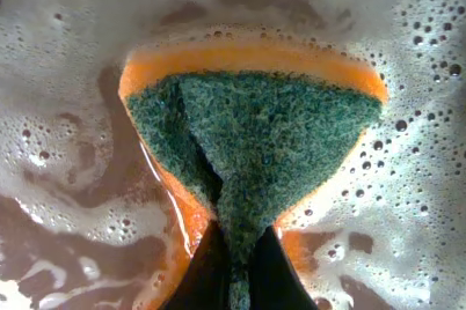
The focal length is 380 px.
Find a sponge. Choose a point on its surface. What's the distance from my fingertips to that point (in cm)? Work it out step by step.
Where the fingertips would meet: pixel (241, 235), depth ~ 9.5 cm
Sponge: pixel (252, 109), depth ~ 8.3 cm
Forward = object depth - fingertip depth = 8.3 - 9.5 = -1.2 cm
Right of the fingertips ~ 0.3 cm
Down from the fingertips ~ -3.2 cm
Total distance = sqrt(forward**2 + right**2 + down**2) = sqrt((-1.2)**2 + 0.3**2 + (-3.2)**2) = 3.4 cm
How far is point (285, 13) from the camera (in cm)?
8.7
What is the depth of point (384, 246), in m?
0.097
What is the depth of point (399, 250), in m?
0.098
